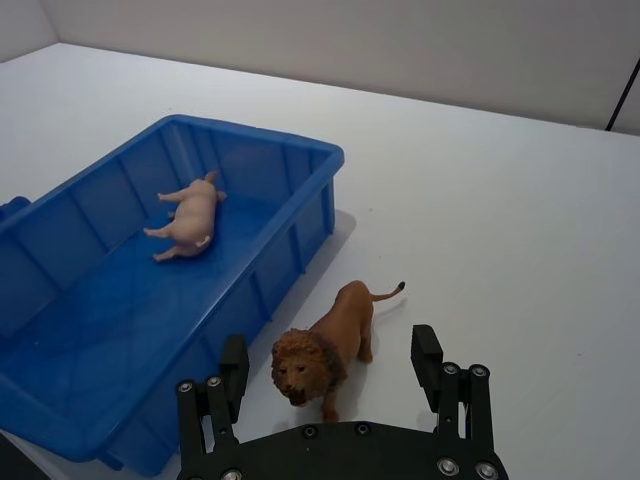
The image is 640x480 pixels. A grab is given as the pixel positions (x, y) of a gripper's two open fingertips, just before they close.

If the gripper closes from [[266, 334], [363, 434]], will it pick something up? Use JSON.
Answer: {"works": true}

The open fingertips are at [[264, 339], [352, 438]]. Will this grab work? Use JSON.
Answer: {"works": true}

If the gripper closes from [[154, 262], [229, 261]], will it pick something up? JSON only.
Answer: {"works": false, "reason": "slips"}

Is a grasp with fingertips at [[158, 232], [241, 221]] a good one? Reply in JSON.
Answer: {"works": true}

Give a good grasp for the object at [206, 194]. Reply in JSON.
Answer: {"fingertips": [[157, 226], [243, 232]]}

